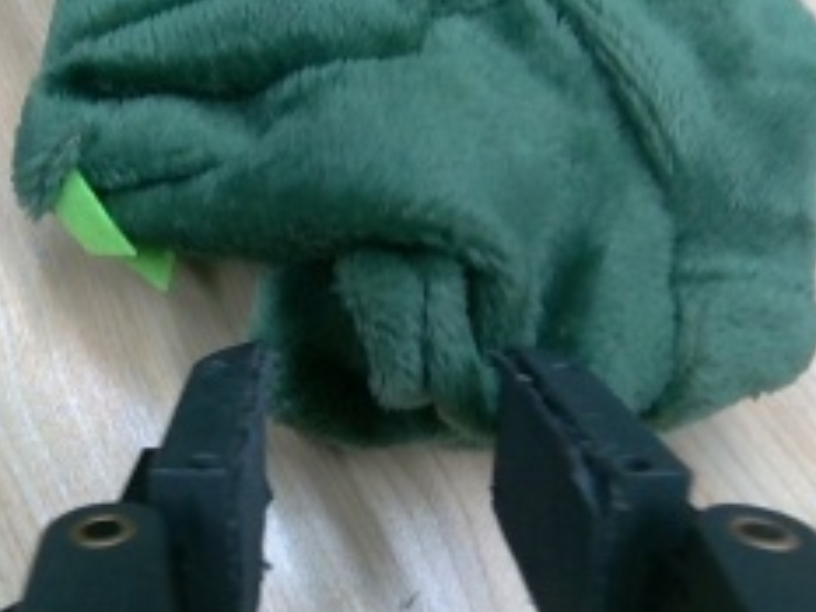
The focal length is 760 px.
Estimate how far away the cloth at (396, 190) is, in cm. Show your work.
Physical span: about 14.6 cm
Endpoints: (19, 190), (814, 190)
Span in the image = 814 - 19 = 795 px
Distance from the camera = focal length * physical span / span in the image = 760 * 14.6 / 795 = 14.0 cm
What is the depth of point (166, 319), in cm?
15.1
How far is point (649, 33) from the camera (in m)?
0.142
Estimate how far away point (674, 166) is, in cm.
13.7
